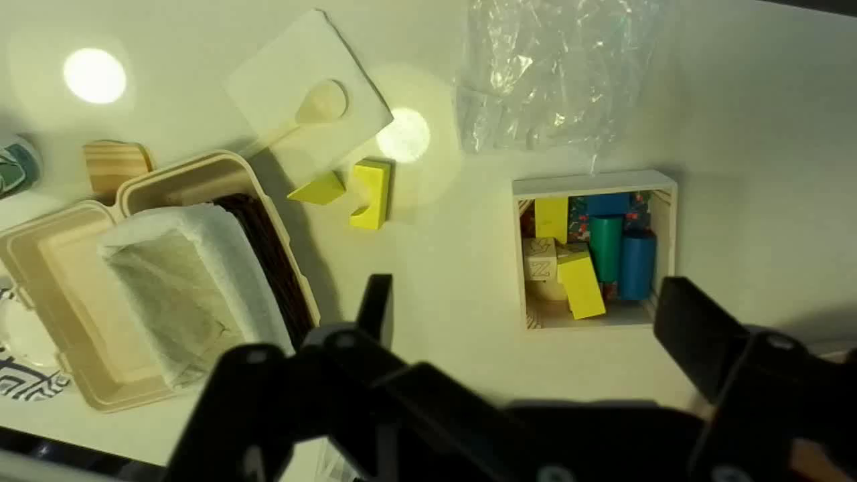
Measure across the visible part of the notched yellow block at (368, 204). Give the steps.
Actual span: about 6.4 cm
Endpoints: (366, 228), (372, 161)
Span in the image = sqrt((372 - 366)^2 + (228 - 161)^2) = 67 px
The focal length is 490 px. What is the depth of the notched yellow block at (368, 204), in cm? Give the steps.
Depth = focal length * actual span / span in the image = 490 * 6.4 / 67 = 46.8 cm
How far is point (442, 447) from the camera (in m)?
0.080
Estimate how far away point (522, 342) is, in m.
0.524
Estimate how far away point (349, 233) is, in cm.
51.0
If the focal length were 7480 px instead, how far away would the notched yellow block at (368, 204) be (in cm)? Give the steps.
Depth = focal length * actual span / span in the image = 7480 * 6.4 / 67 = 714.5 cm
